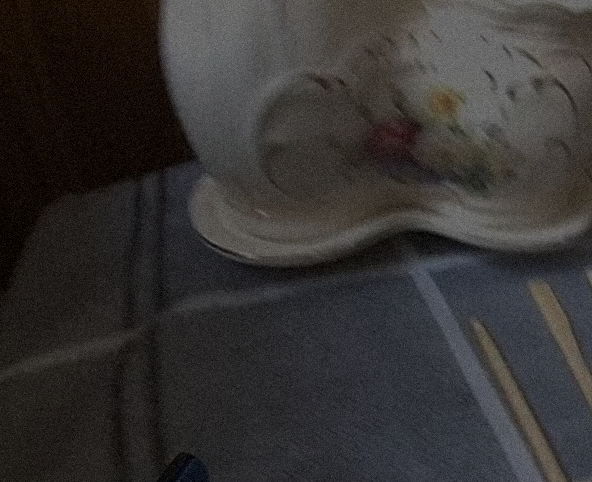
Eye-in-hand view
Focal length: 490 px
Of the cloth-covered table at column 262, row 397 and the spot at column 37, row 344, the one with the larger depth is the spot at column 37, row 344.
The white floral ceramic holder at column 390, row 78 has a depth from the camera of 155mm.
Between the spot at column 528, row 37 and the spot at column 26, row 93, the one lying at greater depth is the spot at column 26, row 93.
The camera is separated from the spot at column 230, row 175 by 185mm.
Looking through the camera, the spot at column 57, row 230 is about 274mm away.
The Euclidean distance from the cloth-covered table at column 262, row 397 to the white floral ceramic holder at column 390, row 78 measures 117mm.
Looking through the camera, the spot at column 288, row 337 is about 188mm away.
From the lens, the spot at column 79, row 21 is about 377mm away.
